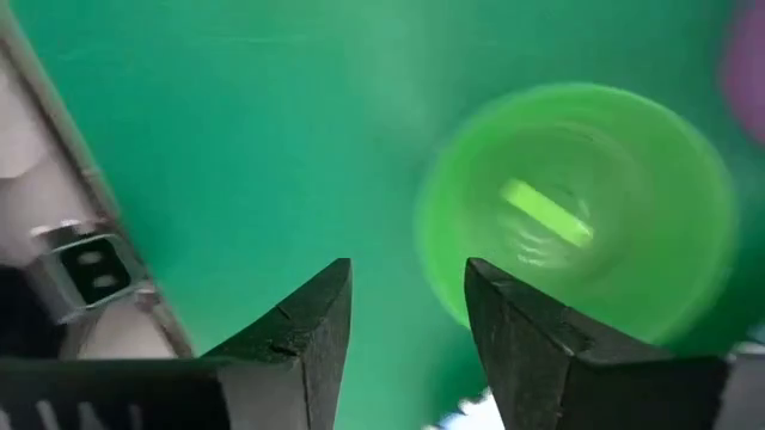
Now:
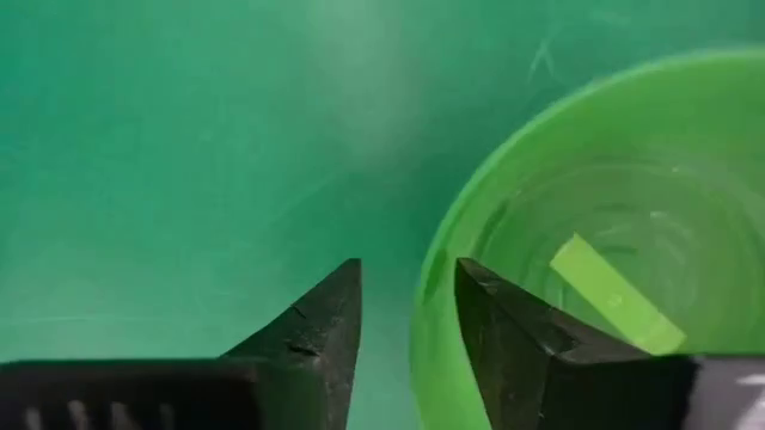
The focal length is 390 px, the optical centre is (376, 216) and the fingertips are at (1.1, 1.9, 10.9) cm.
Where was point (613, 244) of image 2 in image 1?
[547, 183]
